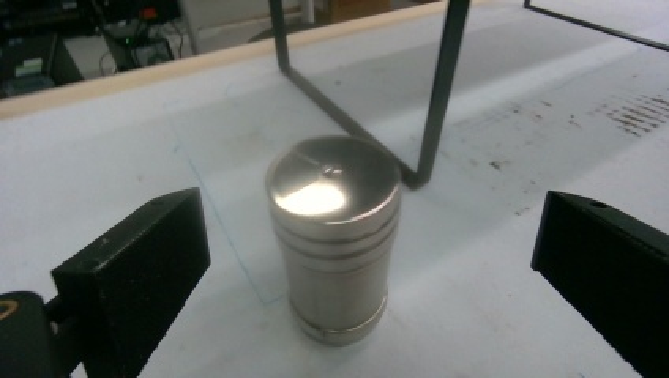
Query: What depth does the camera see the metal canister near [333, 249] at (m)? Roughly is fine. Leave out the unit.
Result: 0.10
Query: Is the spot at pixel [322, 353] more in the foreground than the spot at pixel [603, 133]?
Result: yes
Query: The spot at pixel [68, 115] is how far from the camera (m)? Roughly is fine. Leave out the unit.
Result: 0.27
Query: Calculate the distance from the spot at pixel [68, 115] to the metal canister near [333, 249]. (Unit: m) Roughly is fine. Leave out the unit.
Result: 0.29
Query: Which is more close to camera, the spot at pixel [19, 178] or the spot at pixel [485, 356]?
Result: spot at pixel [485, 356]
